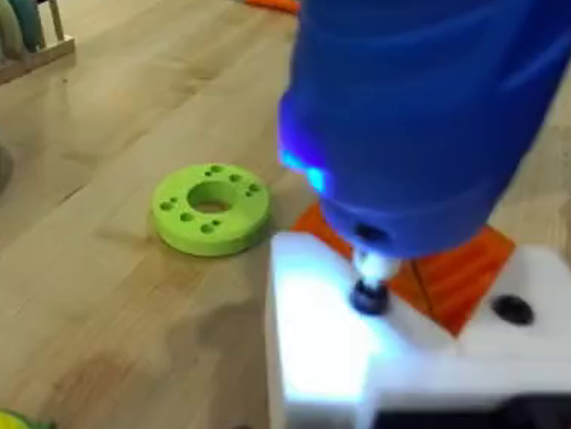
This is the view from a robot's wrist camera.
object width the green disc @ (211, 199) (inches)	3.3
